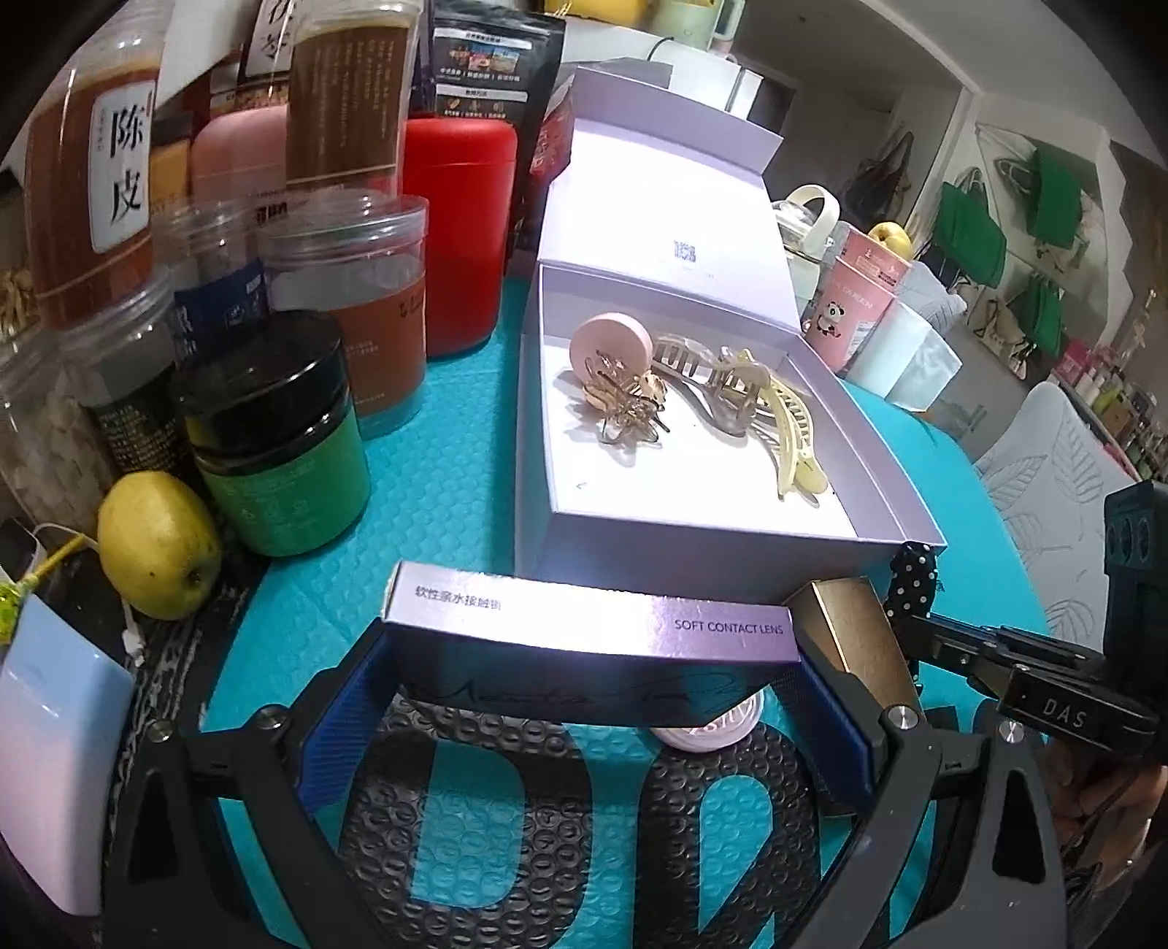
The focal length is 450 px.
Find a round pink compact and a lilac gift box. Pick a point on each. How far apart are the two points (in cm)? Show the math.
Round pink compact: pixel (614, 334), depth ≈ 25.5 cm
Lilac gift box: pixel (658, 222), depth ≈ 31.2 cm
Difference in the image plane ≈ 13.3 cm
Depth difference = 31.2 − 25.5 = 5.7 cm
Distance = √(difference in the image plane² + depth difference²) = √(13.3² + 5.7²) = 14.5 cm
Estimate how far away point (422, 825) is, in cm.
10.6
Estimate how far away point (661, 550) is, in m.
0.151
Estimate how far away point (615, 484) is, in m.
0.231
